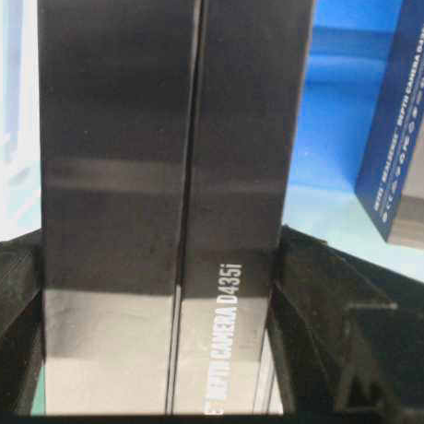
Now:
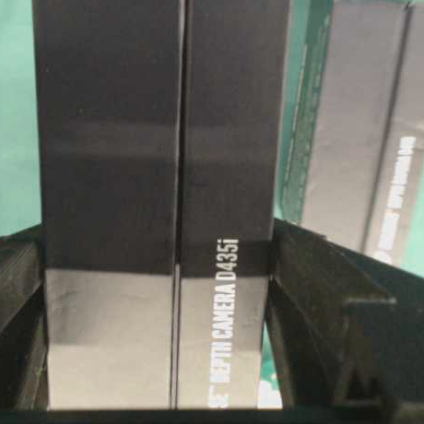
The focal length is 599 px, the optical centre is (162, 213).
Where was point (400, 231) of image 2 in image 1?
out of view
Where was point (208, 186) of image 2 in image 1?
moved
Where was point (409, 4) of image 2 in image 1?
hidden
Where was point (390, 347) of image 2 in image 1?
on the gripper
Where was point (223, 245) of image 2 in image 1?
moved
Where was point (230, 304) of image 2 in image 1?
moved
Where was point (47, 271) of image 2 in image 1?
moved
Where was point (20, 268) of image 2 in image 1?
on the gripper
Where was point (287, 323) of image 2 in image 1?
on the gripper
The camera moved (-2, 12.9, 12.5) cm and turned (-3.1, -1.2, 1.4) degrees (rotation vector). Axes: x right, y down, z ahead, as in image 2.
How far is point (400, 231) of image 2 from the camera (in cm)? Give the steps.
In image 1: out of view, so can't triangulate
Depth ≈ 29.8 cm
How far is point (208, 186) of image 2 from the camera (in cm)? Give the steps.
In image 1: it moved, so can't triangulate
Depth ≈ 12.6 cm
